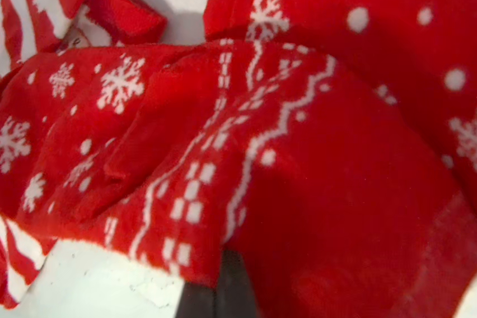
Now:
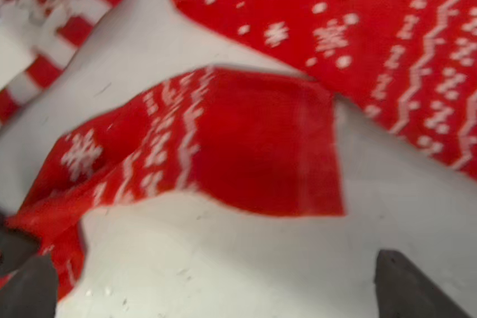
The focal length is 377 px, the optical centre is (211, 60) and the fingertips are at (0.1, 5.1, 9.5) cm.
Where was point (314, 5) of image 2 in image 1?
[445, 73]
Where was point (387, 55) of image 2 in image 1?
out of view
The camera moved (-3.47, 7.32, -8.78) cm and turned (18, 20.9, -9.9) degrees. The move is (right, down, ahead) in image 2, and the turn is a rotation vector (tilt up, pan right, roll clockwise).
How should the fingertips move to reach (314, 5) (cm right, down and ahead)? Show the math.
Same point in image 1: (445, 73)
Lens distortion: small
Without the rotation = (445, 73) rotated by (-18, -20.9, 9.9) degrees = (278, 214)
Parallax in y = 214 - 5 = 209 px
Pixels from centre = 214 - 60 = 154 px
Depth = (focal length * move down - pixels from centre * move ahead) / parallax = (377 * 7.32 - 154 * (-8.78)) / 209 = (2759.64 - (-1352.12)) / 209 = 4111.76 / 209 = 19.7 cm
Right of the camera: about 5.4 cm
Down from the camera: about -2.7 cm
Offset = (right, down, depth) - fingertips = (5.4, -2.7, 19.7) - (0.1, 5.1, 9.5) = (5.3, -7.8, 10.2) cm
Is that point where the fingertips would close? no
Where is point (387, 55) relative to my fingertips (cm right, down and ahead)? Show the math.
Same point in image 1: out of view, so can't triangulate
Depth by eye: about 18.7 cm
Right of the camera = (x - centre x) * depth / focal length = (387 - 211) * 18.7 / 377 = 8.7 cm
Down from the camera = (y - centre y) * depth / focal length = (55 - 60) * 18.7 / 377 = -0.2 cm
Offset = (right, down, depth) - fingertips = (8.7, -0.2, 18.7) - (0.1, 5.1, 9.5) = (8.6, -5.3, 9.2) cm
Is that point where the fingertips would close? no
